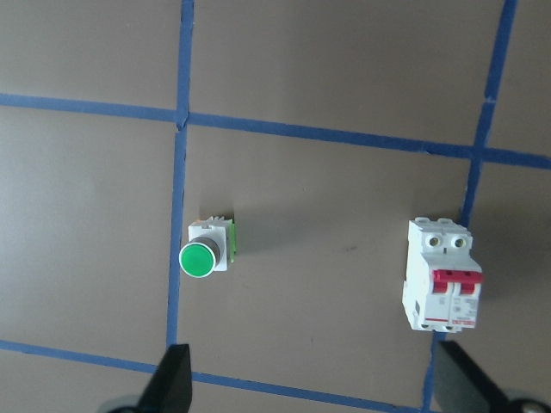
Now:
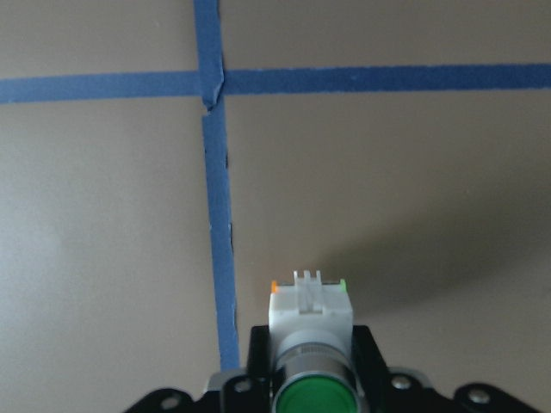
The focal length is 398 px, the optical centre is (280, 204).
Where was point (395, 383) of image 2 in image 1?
on the gripper
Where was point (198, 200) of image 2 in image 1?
[168, 175]
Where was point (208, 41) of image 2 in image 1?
[182, 97]
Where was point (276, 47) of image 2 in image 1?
[214, 104]
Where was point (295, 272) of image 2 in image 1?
[211, 217]
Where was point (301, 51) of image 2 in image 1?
[226, 108]
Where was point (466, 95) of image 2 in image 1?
[305, 140]
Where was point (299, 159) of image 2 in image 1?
[221, 161]
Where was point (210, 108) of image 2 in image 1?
[179, 129]
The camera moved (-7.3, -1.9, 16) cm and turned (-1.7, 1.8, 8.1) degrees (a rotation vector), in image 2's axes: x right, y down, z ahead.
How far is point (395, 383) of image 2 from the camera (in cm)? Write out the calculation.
Match in image 1: it moves with the camera, so can't triangulate
Estimated depth ≈ 11.4 cm
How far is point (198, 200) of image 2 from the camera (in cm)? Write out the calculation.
Match in image 1: (168, 175)
Lens distortion: small
With the camera's turn undone = (168, 175) rotated by (1.7, -1.8, -8.1) degrees = (150, 180)
Parallax in x = 150 - 198 = -48 px
Pixels from centre = 150 - 280 = -130 px
Depth = (focal length × move right - pixels from centre × move ahead) / parallax = (398 × (-7.3) - (-130) × 16) / (-48) = (-2905.4 - (-2080)) / (-48) = -825.4 / (-48) = 17.2 cm
